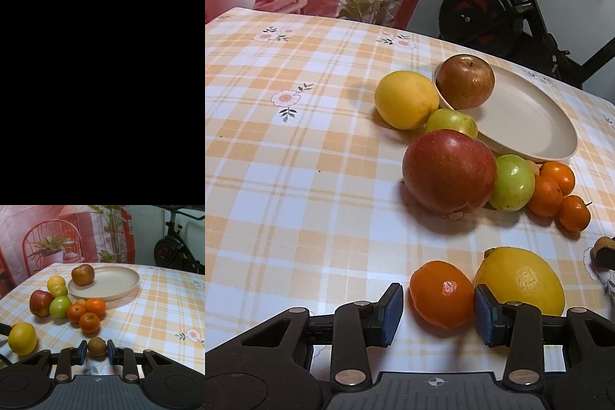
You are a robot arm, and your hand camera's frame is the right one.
> Tell me the distance from the camera to the lemon located at (522, 279). I need it in centimetres. A rough figure will do. Number only.
15
> If I'm looking through this camera, how far away is the spot at pixel (482, 198) (centimetres)? A rough figure will do. Number only.
21
> Report the depth value at the spot at pixel (478, 365). I need it in centimetres. A rough figure will do. Number only.
17
> In this image, which is closer: the spot at pixel (478, 101) or the spot at pixel (585, 226)?
spot at pixel (585, 226)
